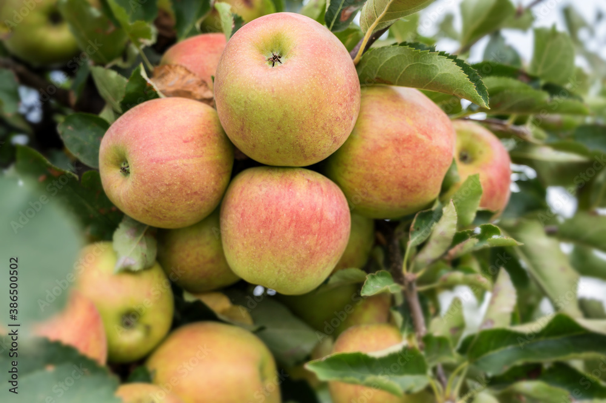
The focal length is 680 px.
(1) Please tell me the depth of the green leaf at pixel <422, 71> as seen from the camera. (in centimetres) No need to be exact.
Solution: Around 36 centimeters.
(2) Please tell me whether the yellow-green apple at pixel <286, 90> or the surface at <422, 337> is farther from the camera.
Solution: The surface at <422, 337>.
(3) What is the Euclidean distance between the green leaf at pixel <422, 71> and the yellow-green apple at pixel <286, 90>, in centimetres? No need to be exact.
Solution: Around 8 centimeters.
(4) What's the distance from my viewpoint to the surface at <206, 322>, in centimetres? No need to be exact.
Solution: Around 42 centimeters.
